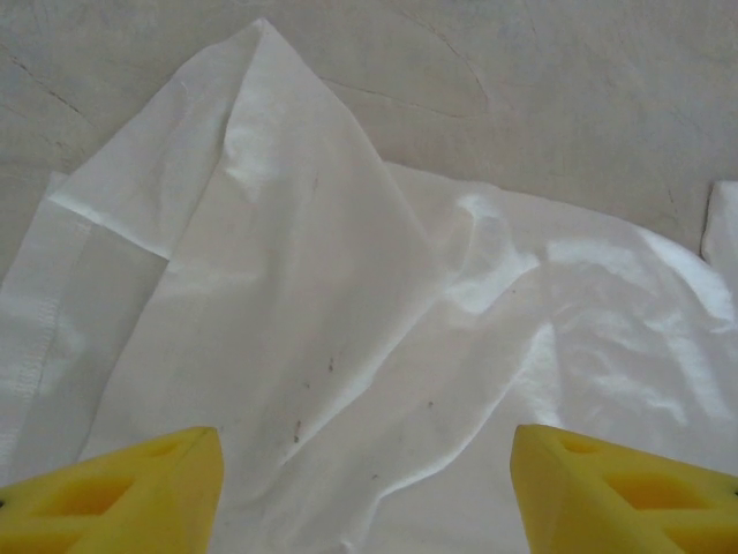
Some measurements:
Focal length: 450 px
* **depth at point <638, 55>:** 29.0 centimeters.
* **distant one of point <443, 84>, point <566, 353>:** Point <566, 353>.
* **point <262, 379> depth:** 19.9 centimeters.
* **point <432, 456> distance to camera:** 23.4 centimeters.
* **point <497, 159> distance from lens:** 24.8 centimeters.
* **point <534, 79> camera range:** 25.7 centimeters.
